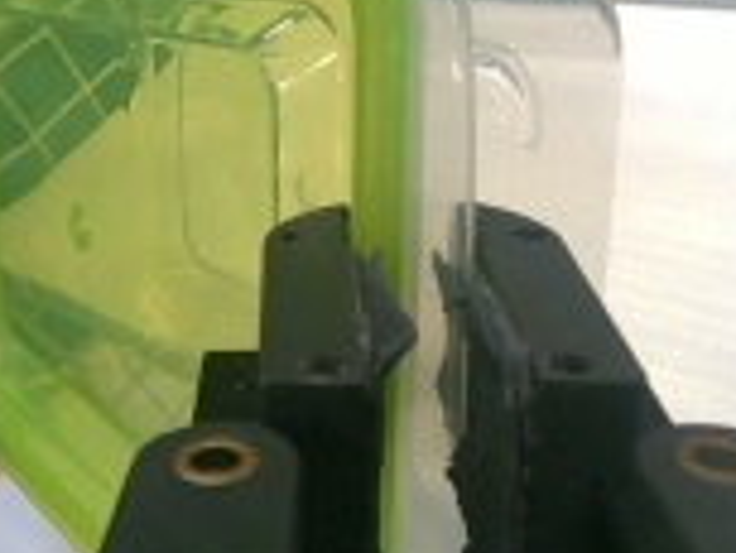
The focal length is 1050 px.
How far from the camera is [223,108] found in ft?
0.60

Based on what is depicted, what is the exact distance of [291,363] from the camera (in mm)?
78

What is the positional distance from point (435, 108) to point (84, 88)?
0.12 meters

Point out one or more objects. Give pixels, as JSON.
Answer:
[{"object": "container", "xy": [137, 93]}]

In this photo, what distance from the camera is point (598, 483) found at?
0.07 metres

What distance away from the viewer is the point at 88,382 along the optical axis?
22.5 centimetres

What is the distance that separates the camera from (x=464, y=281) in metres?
0.10

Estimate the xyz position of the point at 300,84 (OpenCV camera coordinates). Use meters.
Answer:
(-0.011, -0.032, 0.170)

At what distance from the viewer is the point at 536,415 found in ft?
0.24

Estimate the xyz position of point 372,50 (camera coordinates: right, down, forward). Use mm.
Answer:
(0, -21, 96)

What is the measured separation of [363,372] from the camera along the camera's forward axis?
0.254 ft

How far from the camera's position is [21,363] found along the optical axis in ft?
0.78
